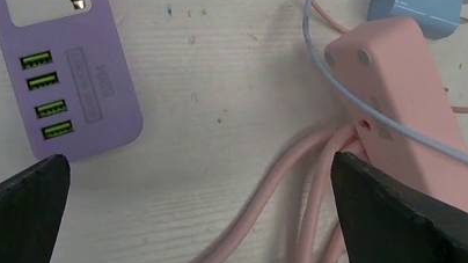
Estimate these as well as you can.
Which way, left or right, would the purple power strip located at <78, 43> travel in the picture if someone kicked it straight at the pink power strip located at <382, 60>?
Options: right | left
right
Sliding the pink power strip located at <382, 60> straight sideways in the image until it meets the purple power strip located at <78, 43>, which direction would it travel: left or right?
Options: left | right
left
